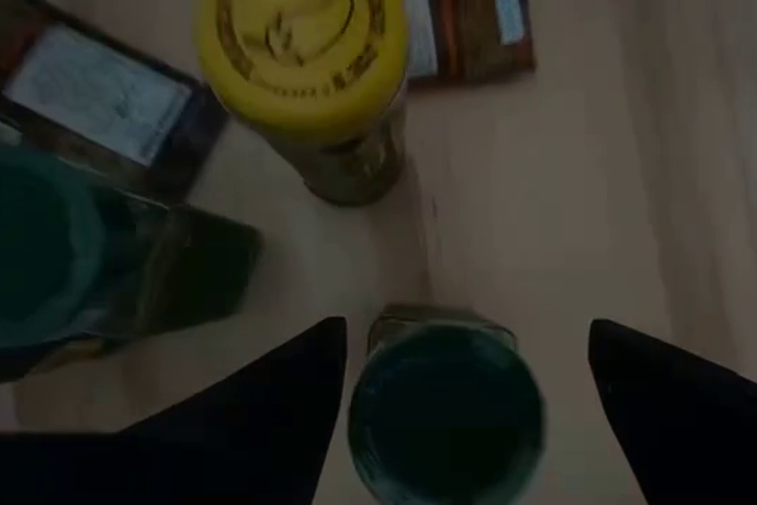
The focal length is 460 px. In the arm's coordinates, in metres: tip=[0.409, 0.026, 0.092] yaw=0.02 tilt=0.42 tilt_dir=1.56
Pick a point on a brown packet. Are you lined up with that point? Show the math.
Brown packet: at (473, 35)
Spot straight below the gripper: (475, 331)
Gap right in the picture ≈ 0.009 m
Gap up in the picture ≈ 0.123 m
Picture right, in the arm's axes = (cos(yaw), sin(yaw)) = (cos(0.02), sin(0.02)) = (1.000, 0.020)
Picture up, in the arm's axes = (-sin(yaw), cos(yaw)) = (-0.020, 1.000)
Move = gap right * picture right + gap up * picture up = 0.009 * (1.000, 0.020) + 0.123 * (-0.020, 1.000) = (0.007, 0.123) m
Goal = tip + move = (0.409, 0.026) + (0.007, 0.123) = (0.416, 0.149) m
Length of the move = sqrt(0.007^2 + 0.123^2) = 0.123 m
Lined up (within 0.02 m)? 0.123 >= 0.02, so no
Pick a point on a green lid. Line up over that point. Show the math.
Green lid: at (39, 218)
Spot straight below the gripper: (475, 331)
Gap right in the picture ≈ -0.097 m
Gap up in the picture ≈ 0.025 m
Picture right, in the arm's axes = (cos(yaw), sin(yaw)) = (cos(0.02), sin(0.02)) = (1.000, 0.020)
Picture up, in the arm's axes = (-sin(yaw), cos(yaw)) = (-0.020, 1.000)
Move = gap right * picture right + gap up * picture up = -0.097 * (1.000, 0.020) + 0.025 * (-0.020, 1.000) = (-0.098, 0.023) m
Goal = tip + move = (0.409, 0.026) + (-0.098, 0.023) = (0.311, 0.049) m
Length of the move = sqrt((-0.098)^2 + 0.023^2) = 0.101 m
Lined up before moving (within 0.02 m)? 0.101 >= 0.02, so no
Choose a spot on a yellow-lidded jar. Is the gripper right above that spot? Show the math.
Yellow-lidded jar: at (302, 56)
Spot straight below the gripper: (475, 331)
Gap right in the picture ≈ -0.040 m
Gap up in the picture ≈ 0.062 m
Picture right, in the arm's axes = (cos(yaw), sin(yaw)) = (cos(0.02), sin(0.02)) = (1.000, 0.020)
Picture up, in the arm's axes = (-sin(yaw), cos(yaw)) = (-0.020, 1.000)
Move = gap right * picture right + gap up * picture up = -0.040 * (1.000, 0.020) + 0.062 * (-0.020, 1.000) = (-0.041, 0.061) m
Goal = tip + move = (0.409, 0.026) + (-0.041, 0.061) = (0.368, 0.087) m
Length of the move = sqrt((-0.041)^2 + 0.061^2) = 0.073 m
Lined up (within 0.02 m)? 0.073 >= 0.02, so no
